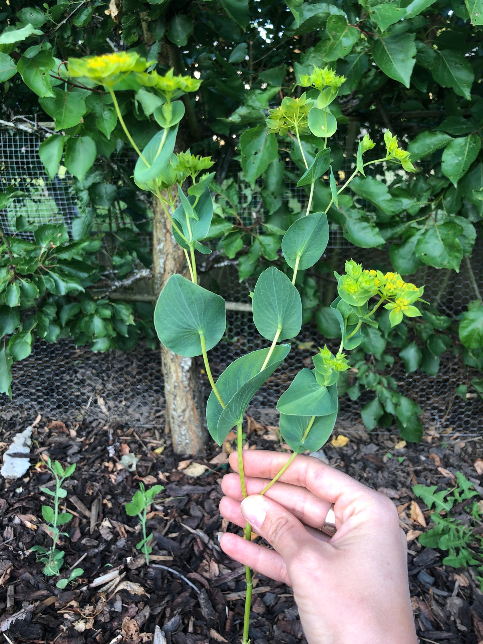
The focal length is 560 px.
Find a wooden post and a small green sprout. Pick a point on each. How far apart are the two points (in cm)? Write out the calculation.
Wooden post: pixel (174, 363), depth ≈ 90.4 cm
Small green sprout: pixel (54, 523), depth ≈ 72.7 cm
Difference in the image plane ≈ 23.6 cm
Depth difference = 90.4 − 72.7 = 17.7 cm
Straight-line distance = √(difference in the image plane² + depth difference²) = √(23.6² + 17.7²) = 29.5 cm
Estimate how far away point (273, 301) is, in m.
0.459
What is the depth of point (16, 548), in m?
0.760
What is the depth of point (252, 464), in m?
0.633
